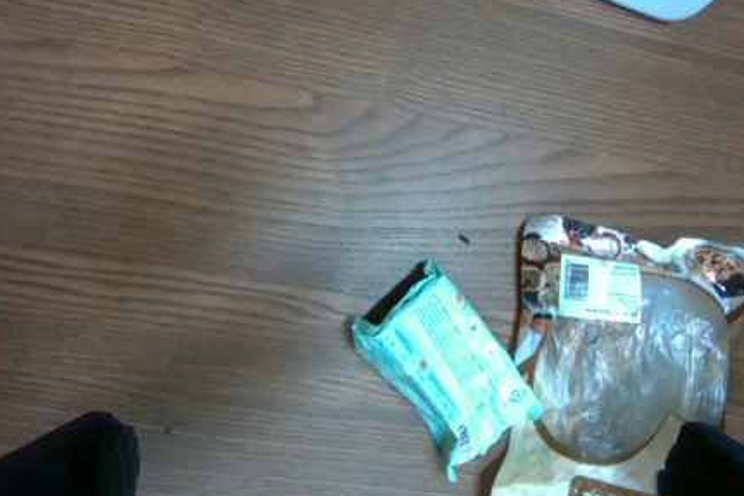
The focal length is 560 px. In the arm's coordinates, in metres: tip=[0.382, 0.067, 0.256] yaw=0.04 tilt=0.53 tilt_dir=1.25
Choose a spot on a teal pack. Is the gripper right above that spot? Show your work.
Teal pack: at (432, 348)
Where the gripper would land: (311, 316)
Error right in the picture ≈ 0.070 m
Error up in the picture ≈ -0.017 m
Picture right, in the arm's axes = (cos(yaw), sin(yaw)) = (cos(0.04), sin(0.04)) = (0.999, 0.040)
Picture up, in the arm's axes = (-sin(yaw), cos(yaw)) = (-0.040, 0.999)
Move = error right × picture right + error up × picture up = 0.070 × (0.999, 0.040) + (-0.017) × (-0.040, 0.999) = (0.071, -0.014) m
Goal = tip + move = (0.382, 0.067) + (0.071, -0.014) = (0.453, 0.053) m
Length of the move = √(0.071² + (-0.014)²) = 0.072 m
Lined up (within 0.02 m)? 0.072 ≥ 0.02, so no
